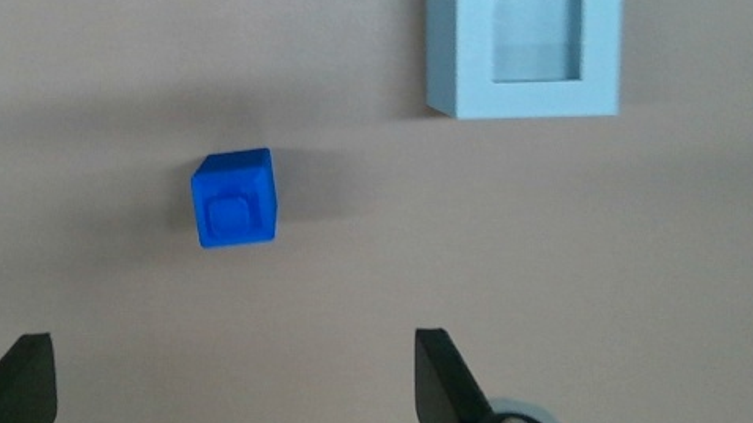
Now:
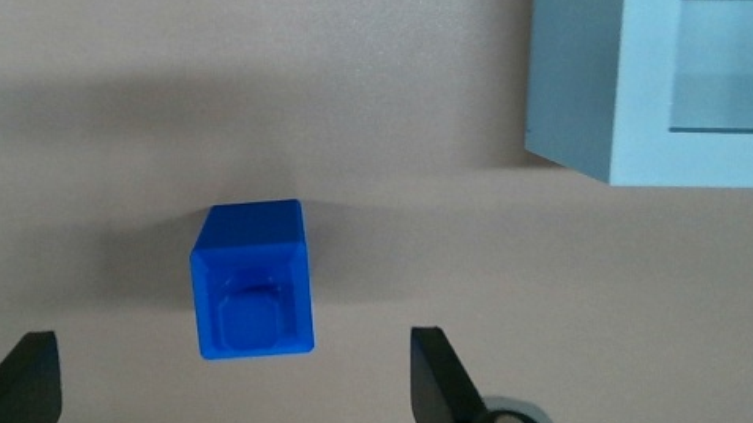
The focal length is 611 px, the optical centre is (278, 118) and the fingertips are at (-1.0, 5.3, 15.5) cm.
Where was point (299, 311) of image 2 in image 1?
[262, 210]
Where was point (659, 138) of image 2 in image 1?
[487, 87]
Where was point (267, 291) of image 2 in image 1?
[240, 197]
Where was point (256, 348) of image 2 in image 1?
[236, 235]
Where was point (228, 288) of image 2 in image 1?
[215, 197]
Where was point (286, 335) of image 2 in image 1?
[255, 227]
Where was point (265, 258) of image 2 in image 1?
[239, 178]
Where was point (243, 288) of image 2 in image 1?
[224, 195]
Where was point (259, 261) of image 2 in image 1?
[236, 180]
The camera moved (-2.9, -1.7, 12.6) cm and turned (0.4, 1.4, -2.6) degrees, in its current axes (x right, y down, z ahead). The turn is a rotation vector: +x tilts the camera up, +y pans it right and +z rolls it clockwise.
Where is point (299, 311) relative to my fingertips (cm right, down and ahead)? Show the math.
Same point in image 1: (262, 210)
Lens distortion: small
Without the rotation = (262, 210) rotated by (-0.4, -1.4, 2.6) degrees = (243, 213)
Parallax in y = 213 − 311 = -98 px
Pixels from centre = 213 − 118 = 95 px
Depth = (focal length × move down − pixels from centre × move ahead) ÷ parallax = (611 × (-1.7) − 95 × 12.6) ÷ (-98) = (-1038.7 − 1197) ÷ (-98) = -2235.7 ÷ (-98) = 22.8 cm
Right of the camera = (x − centre x) × depth ÷ focal length = (299 − 278) × 22.8 ÷ 611 = 0.8 cm
Down from the camera = (y − centre y) × depth ÷ focal length = (311 − 118) × 22.8 ÷ 611 = 7.2 cm
Offset = (right, down, depth) − fingertips = (0.8, 7.2, 22.8) − (-1.0, 5.3, 15.5) = (1.8, 1.9, 7.3) cm
Between the fingers? no
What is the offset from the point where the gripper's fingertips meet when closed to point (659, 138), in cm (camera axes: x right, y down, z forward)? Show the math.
Same point in image 1: (487, 87)
Lens distortion: small
Without the rotation = (487, 87) rotated by (-0.4, -1.4, 2.6) degrees = (471, 101)
Parallax in x = 471 − 659 = -188 px
Pixels from centre = 471 − 278 = 193 px
Depth = (focal length × move right − pixels from centre × move ahead) ÷ parallax = (611 × (-2.9) − 193 × 12.6) ÷ (-188) = (-1771.9 − 2431.8) ÷ (-188) = -4203.7 ÷ (-188) = 22.4 cm
Right of the camera ≈ 14.2 cm
Down from the camera ≈ 0.7 cm
Offset = (right, down, depth) − fingertips = (14.2, 0.7, 22.4) − (-1.0, 5.3, 15.5) = (15.2, -4.6, 6.9) cm
Between the fingers? no
